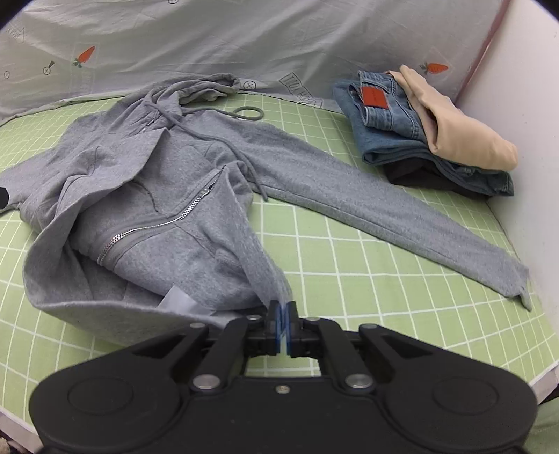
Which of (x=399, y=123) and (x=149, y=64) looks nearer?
(x=399, y=123)

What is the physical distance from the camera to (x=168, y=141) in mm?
295

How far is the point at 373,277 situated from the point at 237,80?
1.630 ft

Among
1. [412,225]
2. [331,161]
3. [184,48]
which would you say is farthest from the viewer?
[184,48]

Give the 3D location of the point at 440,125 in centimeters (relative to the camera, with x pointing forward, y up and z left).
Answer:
(29.7, 16.8, -22.0)

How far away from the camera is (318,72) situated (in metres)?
0.487

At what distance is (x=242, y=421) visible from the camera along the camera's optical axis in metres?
0.043

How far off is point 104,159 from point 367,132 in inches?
13.94

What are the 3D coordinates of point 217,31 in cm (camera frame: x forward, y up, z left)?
(42.4, 47.0, 15.1)

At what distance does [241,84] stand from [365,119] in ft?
1.075

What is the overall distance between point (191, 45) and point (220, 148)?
1.257 feet

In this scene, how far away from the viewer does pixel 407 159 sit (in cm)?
36.2

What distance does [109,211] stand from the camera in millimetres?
191

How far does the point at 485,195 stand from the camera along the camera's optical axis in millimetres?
430

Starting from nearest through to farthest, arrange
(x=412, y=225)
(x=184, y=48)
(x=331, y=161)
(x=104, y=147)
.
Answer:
(x=104, y=147)
(x=412, y=225)
(x=331, y=161)
(x=184, y=48)

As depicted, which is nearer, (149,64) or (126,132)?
(126,132)

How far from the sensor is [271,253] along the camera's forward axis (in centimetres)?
26.5

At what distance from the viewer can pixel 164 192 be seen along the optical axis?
10.26 inches

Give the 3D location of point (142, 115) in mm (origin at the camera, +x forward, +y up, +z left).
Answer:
(369, 226, 251)

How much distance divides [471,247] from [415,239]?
0.411 ft

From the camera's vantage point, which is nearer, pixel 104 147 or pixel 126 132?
pixel 104 147

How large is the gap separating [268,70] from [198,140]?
29.9 centimetres

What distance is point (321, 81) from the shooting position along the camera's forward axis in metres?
0.508
